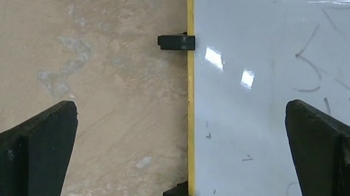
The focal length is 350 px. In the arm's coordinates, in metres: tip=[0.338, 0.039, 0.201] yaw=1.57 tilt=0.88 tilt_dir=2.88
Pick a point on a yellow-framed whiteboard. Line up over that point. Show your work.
Yellow-framed whiteboard: at (321, 101)
Going straight down, the gripper lands at: (122, 76)
Error right in the picture ~ 0.152 m
Error up in the picture ~ -0.018 m
Picture right, in the arm's axes = (cos(yaw), sin(yaw)) = (cos(1.57), sin(1.57)) = (0.001, 1.000)
Picture up, in the arm's axes = (-sin(yaw), cos(yaw)) = (-1.000, 0.001)
Move = error right * picture right + error up * picture up = 0.152 * (0.001, 1.000) + (-0.018) * (-1.000, 0.001) = (0.018, 0.152) m
New position = tip + move = (0.338, 0.039) + (0.018, 0.152) = (0.356, 0.191) m
Length of the move = sqrt(0.018**2 + 0.152**2) = 0.153 m
Lined up before moving (within 0.02 m)? 0.153 >= 0.02, so no
